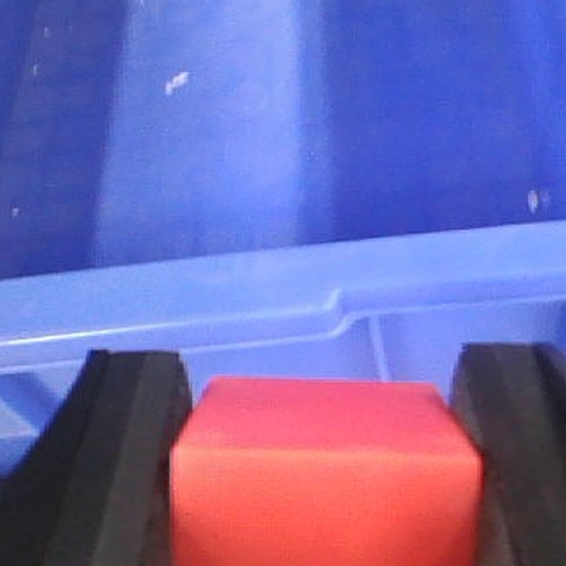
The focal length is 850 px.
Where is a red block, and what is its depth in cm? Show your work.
Pixel: (325, 496)
Edge pixels: (172, 496), (479, 496)
Apparent size = 479 - 172 = 307 px
Actual size ≈ 3.0 cm
Distance = focal length · actual size / apparent size = 850 · 3.0 / 307 = 8.3 cm
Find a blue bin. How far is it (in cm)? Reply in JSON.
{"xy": [306, 83], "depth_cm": 52.7}
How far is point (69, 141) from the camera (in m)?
0.522
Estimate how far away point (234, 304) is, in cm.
24.0
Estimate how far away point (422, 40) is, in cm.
53.5
